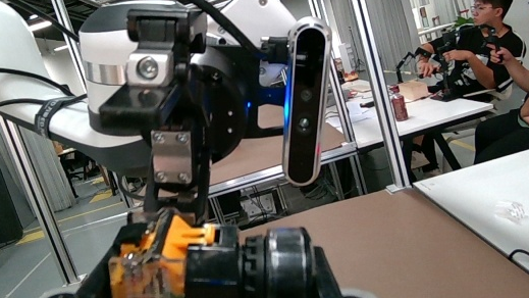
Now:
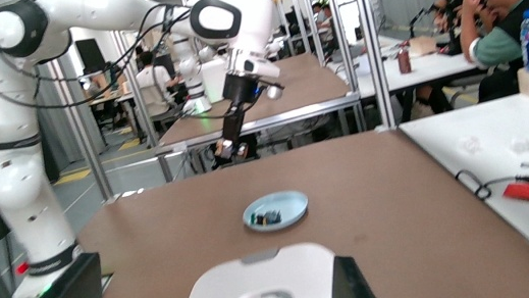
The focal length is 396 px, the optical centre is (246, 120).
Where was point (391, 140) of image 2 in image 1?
[410, 203]
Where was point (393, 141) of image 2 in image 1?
[413, 204]
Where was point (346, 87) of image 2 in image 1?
[340, 136]
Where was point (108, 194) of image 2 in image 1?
[71, 275]
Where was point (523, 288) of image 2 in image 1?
out of view
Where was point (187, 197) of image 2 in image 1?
hidden
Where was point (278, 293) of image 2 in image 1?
out of view
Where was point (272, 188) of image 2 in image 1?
hidden
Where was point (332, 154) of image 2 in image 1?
[343, 222]
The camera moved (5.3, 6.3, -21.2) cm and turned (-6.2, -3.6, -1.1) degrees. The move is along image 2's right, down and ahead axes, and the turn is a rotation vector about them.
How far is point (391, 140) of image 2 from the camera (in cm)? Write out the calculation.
In image 1: (410, 203)
Lens distortion: small
With the camera's turn undone = (410, 203) rotated by (6.2, 3.6, 1.1) degrees = (436, 164)
Shift in x = 436 - 391 = 45 px
Pixels from centre = 436 - 246 = 190 px
Depth = (focal length × move right - pixels from centre × move ahead) / shift = (396 × 5.3 - 190 × (-21.2)) / 45 = (2098.8 - (-4028)) / 45 = 6126.8 / 45 = 136.2 cm
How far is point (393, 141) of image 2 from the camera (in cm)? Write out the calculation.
In image 1: (413, 204)
Lens distortion: small
With the camera's turn undone = (413, 204) rotated by (6.2, 3.6, 1.1) degrees = (439, 165)
Shift in x = 439 - 393 = 46 px
Pixels from centre = 439 - 246 = 193 px
Depth = (focal length × move right - pixels from centre × move ahead) / shift = (396 × 5.3 - 193 × (-21.2)) / 46 = (2098.8 - (-4091.6)) / 46 = 6190.4 / 46 = 134.6 cm
